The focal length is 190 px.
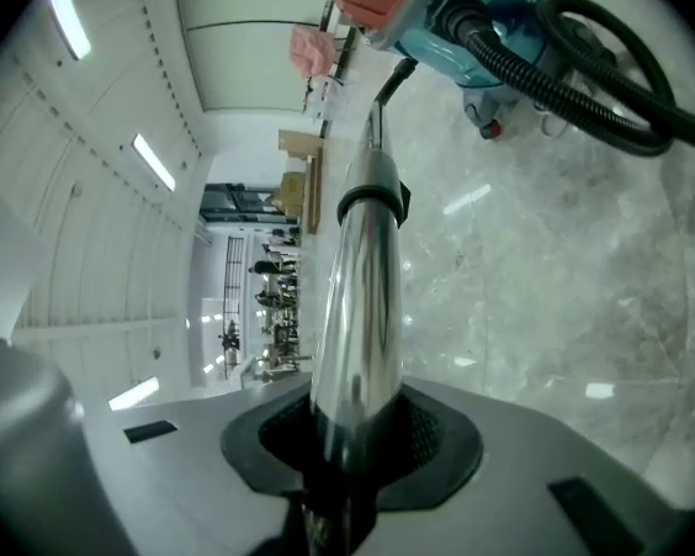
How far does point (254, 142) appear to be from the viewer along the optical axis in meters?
3.266

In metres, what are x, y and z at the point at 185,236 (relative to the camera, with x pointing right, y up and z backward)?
(-3.098, 0.815, -2.907)

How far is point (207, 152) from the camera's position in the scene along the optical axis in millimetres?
3183

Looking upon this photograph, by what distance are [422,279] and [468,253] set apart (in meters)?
0.211

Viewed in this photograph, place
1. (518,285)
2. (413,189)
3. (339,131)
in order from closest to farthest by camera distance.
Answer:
1. (518,285)
2. (413,189)
3. (339,131)

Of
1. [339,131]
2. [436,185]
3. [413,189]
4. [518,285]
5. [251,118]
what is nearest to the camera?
[518,285]

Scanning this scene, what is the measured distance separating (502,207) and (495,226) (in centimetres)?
4.5

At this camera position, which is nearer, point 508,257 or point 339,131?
point 508,257

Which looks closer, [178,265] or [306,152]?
[178,265]

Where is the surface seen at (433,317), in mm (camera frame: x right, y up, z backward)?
(276, -127, -563)

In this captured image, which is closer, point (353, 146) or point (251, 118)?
point (353, 146)

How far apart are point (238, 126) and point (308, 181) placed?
1.838m

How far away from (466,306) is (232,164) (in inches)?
211.55

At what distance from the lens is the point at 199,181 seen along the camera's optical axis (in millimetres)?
3095

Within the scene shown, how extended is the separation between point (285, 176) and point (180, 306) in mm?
3625

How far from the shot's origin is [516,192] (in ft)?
0.971

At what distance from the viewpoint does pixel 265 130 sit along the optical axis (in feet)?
9.895

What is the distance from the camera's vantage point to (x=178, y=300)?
2.751 m

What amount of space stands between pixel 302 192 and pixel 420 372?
178.67 inches

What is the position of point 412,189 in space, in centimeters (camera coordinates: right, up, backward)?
(25.7, 35.6, -68.6)

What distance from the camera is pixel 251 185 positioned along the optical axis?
4667 mm

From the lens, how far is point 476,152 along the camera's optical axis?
38.3 cm

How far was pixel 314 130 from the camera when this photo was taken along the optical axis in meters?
3.169
